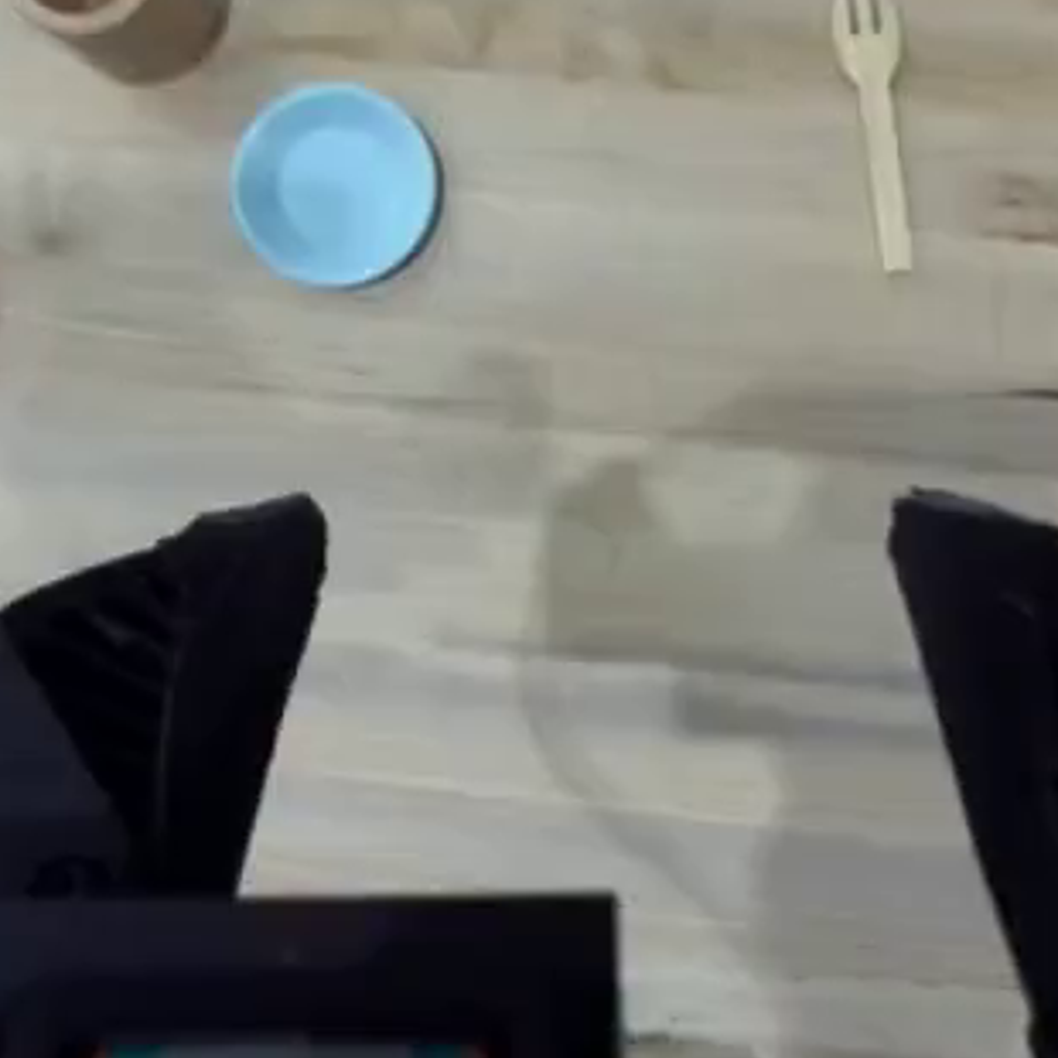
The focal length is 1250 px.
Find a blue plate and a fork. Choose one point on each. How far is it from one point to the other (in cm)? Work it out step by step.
Blue plate: pixel (336, 165), depth ≈ 48.8 cm
Fork: pixel (868, 18), depth ≈ 48.9 cm
Difference in the image plane ≈ 21.6 cm
Depth difference = 48.9 − 48.8 = 0.1 cm
Straight-line distance = √(difference in the image plane² + depth difference²) = √(21.6² + 0.1²) = 21.6 cm
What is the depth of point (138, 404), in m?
0.494
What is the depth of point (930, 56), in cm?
49.3
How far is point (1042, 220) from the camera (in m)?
0.491
